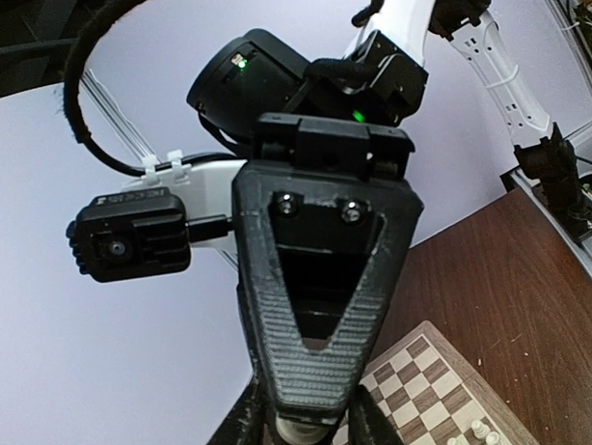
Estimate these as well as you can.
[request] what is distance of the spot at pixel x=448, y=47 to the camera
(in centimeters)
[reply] 55.3 cm
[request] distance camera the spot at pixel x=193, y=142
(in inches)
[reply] 31.7 in
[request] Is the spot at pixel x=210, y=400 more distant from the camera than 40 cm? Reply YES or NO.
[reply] YES
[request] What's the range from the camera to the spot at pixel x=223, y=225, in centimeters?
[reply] 14.1 cm
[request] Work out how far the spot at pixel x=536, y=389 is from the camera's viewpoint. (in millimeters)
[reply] 254 mm
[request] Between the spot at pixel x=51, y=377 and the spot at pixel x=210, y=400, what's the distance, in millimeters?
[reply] 348 mm
